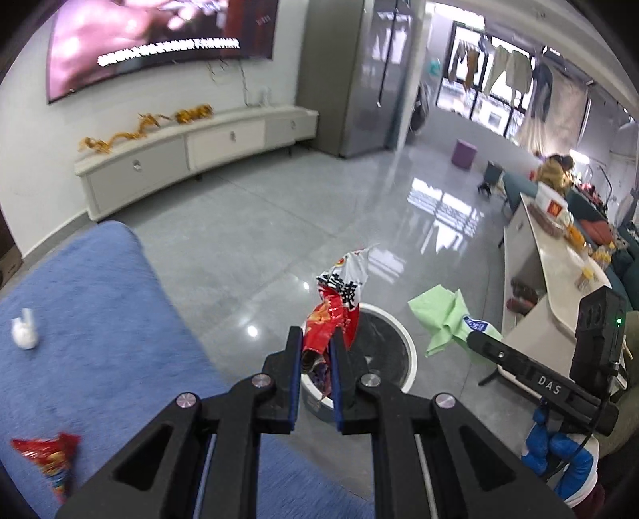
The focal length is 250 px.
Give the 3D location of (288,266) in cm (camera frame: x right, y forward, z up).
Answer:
(-11.2, 97.8, 1.0)

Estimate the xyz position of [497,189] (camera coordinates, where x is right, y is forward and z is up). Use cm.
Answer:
(243.6, 253.9, 107.1)

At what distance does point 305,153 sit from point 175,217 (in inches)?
51.17

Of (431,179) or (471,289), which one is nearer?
(471,289)

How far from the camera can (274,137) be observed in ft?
5.301

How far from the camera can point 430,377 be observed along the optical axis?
0.692 meters

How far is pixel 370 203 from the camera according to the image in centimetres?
146.5

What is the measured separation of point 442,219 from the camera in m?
1.493

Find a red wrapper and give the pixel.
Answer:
(48,459)

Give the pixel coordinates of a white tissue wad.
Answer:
[24,333]

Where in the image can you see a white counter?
(555,260)

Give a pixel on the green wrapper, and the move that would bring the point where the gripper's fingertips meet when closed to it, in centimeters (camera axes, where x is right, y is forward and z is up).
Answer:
[443, 319], offset (11.2, 6.2, -1.0)

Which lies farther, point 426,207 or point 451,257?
point 426,207

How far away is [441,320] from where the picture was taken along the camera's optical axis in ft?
0.633

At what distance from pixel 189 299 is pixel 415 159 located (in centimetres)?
276.8

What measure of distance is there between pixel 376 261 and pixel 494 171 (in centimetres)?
275.0

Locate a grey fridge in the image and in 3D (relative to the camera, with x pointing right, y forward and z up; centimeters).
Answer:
(360, 72), at (33.6, 143.7, 152.3)

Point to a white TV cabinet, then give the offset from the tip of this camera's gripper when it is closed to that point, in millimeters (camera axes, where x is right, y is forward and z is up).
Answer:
[192,152], offset (-713, 1035, 701)

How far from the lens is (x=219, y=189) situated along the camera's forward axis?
4.499ft

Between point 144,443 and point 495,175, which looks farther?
point 495,175

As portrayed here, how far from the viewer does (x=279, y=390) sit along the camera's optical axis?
0.251ft

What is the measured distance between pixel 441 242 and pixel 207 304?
1.231 m

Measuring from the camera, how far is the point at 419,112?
2592mm
